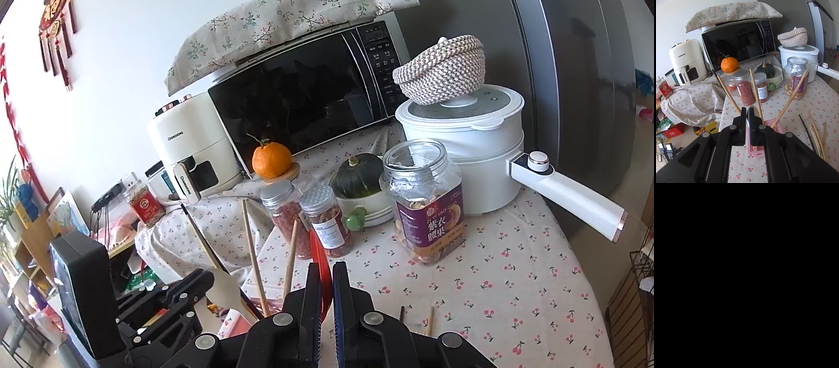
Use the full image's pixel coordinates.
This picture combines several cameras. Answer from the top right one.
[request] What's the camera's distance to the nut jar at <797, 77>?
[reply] It's 27.5 centimeters away.
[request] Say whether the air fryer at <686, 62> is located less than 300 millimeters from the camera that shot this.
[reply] no
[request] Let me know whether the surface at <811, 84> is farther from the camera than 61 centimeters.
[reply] no
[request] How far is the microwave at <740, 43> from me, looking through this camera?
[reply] Looks like 44.8 centimeters.
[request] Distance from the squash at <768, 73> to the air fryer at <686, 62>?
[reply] ~46.8 centimeters
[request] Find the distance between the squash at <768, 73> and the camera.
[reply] The depth is 38.8 centimeters.
